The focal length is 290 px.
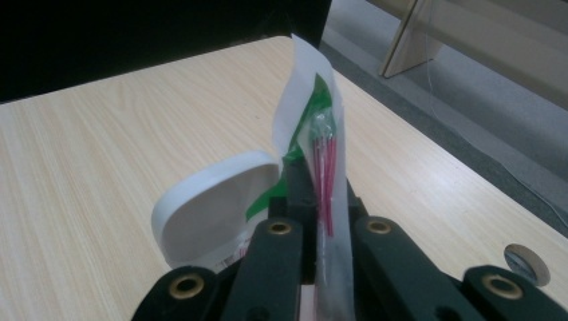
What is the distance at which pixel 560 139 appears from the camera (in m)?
1.611

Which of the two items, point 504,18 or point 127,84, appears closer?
point 127,84

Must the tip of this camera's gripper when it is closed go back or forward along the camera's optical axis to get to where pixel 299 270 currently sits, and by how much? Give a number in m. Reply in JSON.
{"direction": "back", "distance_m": 0.055}

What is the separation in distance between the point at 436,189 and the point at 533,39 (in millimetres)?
1282

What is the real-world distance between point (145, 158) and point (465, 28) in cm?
156.7

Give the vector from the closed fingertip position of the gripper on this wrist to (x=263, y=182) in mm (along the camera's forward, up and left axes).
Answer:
(47, -5, 20)

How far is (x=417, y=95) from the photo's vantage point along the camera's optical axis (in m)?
1.696

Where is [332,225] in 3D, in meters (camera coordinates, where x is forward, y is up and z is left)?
(0.077, -0.017, -0.013)

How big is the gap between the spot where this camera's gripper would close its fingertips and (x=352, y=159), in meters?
0.300

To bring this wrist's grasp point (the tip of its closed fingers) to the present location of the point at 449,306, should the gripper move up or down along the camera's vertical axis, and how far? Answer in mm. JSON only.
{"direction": "down", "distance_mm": 18}

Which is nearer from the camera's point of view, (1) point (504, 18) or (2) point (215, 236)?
(2) point (215, 236)

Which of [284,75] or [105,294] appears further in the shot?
[284,75]

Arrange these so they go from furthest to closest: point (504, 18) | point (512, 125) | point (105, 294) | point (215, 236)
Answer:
1. point (512, 125)
2. point (504, 18)
3. point (105, 294)
4. point (215, 236)

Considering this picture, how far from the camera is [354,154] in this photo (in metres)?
0.407

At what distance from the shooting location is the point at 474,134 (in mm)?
1534

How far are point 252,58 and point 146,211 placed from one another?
337mm

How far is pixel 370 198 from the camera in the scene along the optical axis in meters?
0.361

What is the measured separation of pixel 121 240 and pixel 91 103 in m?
0.220

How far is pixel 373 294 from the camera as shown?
60 millimetres

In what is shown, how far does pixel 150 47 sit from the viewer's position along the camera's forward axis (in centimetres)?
82.5

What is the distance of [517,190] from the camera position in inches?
51.84

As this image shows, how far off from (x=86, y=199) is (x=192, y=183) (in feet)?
0.806

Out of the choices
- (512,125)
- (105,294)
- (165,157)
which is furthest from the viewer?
(512,125)

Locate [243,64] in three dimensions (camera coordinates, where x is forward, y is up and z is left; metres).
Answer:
(0.510, 0.168, 0.071)

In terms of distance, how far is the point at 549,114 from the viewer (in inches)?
69.60

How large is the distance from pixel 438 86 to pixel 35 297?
2.030 metres

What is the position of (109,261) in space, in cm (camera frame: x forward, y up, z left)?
(27.0, -9.5, 16.3)
